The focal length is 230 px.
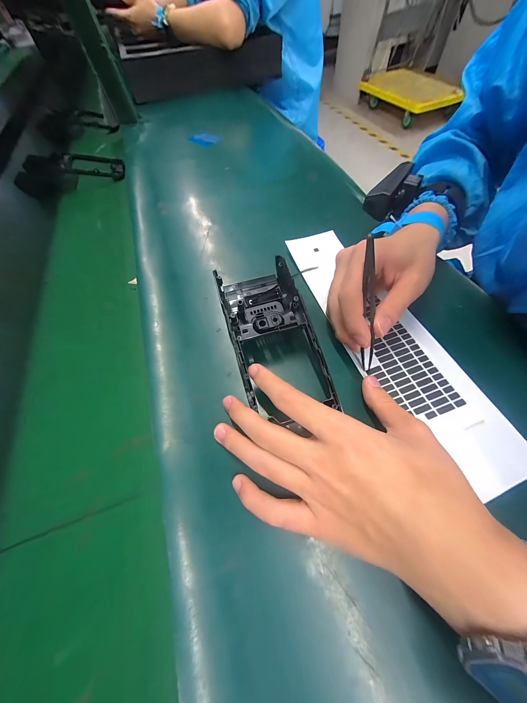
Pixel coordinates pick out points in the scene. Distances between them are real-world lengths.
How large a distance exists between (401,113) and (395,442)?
286.2cm

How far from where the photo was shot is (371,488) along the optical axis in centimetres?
13.1

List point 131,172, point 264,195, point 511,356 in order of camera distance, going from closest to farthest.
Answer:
point 511,356
point 264,195
point 131,172

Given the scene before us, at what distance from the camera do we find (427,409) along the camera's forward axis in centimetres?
19.4

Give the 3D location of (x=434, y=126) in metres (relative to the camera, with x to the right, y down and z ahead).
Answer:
(1.371, -1.806, 1.854)

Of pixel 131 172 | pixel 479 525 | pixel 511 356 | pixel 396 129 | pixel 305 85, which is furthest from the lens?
pixel 396 129

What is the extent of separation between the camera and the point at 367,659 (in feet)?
0.422

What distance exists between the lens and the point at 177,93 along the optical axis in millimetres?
652

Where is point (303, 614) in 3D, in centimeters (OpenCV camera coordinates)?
(2.5, 16.2, 14.2)

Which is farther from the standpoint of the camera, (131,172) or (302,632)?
(131,172)

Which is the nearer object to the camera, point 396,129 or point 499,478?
point 499,478

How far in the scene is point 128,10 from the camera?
65.0cm

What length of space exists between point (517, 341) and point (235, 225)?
1.175 ft

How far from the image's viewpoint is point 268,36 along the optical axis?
25.73 inches

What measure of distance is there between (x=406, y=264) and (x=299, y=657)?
0.925ft

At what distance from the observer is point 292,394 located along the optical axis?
164 mm

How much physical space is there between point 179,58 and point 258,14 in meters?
0.224

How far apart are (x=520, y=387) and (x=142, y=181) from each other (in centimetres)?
60.0

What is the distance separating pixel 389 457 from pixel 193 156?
1.985ft

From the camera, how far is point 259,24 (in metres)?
0.605

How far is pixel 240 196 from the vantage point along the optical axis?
15.12 inches

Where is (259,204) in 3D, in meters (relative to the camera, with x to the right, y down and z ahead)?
(-0.006, -0.236, 0.371)

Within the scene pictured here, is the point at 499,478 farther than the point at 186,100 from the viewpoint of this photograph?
No
